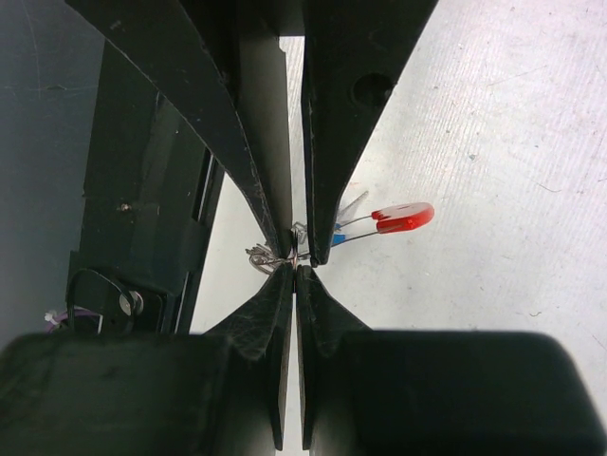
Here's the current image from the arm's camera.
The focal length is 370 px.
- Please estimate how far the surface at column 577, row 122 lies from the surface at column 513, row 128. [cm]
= 4.9
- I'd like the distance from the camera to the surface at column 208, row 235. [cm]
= 39.6
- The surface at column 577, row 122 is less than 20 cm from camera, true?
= no
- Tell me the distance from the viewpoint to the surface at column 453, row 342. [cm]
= 3.3
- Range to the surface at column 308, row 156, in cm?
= 9.6
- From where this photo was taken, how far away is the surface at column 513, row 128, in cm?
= 31.9
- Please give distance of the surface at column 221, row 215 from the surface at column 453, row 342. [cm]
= 36.5
